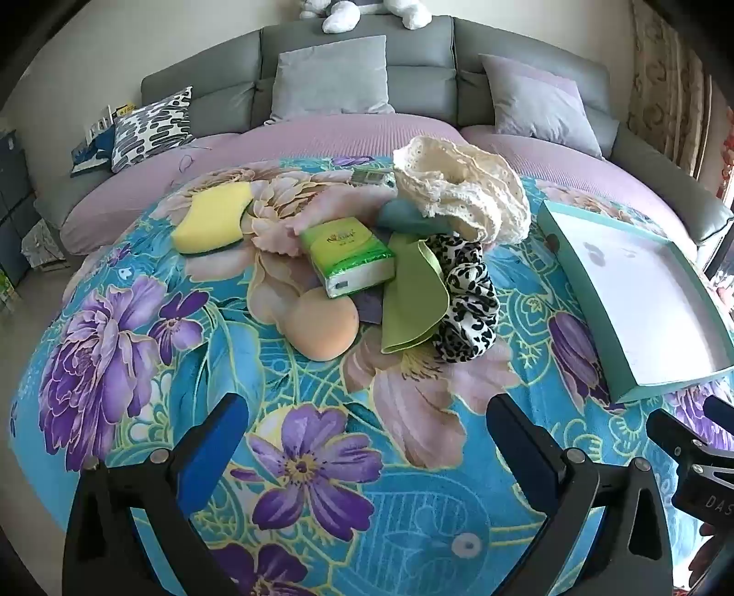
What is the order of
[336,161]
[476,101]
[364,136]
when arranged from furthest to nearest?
[476,101] → [364,136] → [336,161]

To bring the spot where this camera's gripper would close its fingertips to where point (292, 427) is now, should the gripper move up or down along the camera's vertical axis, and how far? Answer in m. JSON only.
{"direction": "down", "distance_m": 0.028}

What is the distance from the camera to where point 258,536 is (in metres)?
0.10

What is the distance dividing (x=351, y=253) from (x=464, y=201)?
0.07 metres

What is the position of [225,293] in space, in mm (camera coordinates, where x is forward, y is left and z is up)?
(214, 117, 18)

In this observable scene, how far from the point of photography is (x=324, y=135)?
1.748 feet

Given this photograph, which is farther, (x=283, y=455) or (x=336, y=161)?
(x=336, y=161)

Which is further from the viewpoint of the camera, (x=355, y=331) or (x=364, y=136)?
(x=364, y=136)

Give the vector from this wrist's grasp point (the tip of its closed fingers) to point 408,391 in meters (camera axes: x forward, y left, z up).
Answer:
(0.027, -0.025, -0.009)

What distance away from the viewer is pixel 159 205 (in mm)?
346

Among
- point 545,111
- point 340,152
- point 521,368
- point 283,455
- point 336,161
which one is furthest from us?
point 545,111

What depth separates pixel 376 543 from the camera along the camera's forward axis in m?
0.10

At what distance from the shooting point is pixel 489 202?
140 millimetres

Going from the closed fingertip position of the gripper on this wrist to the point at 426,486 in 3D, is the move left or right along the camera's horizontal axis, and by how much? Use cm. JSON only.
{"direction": "right", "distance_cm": 3.1}

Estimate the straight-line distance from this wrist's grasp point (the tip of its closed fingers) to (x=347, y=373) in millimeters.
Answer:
38

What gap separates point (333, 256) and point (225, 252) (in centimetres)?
14.3

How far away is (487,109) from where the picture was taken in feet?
2.38

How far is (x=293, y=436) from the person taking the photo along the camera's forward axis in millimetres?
141

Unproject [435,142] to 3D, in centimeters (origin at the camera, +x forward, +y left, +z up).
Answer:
(16.3, -4.8, 11.9)

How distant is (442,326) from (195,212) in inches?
10.50

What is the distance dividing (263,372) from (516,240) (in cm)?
19.7

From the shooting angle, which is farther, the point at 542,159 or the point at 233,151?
the point at 233,151

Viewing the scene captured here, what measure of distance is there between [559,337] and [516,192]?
0.367 ft

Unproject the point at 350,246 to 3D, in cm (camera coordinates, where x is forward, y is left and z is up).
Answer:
(17.8, 1.0, 4.5)

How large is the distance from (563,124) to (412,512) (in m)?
1.01

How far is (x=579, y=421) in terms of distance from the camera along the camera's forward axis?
0.442ft

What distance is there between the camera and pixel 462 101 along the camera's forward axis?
2.479ft
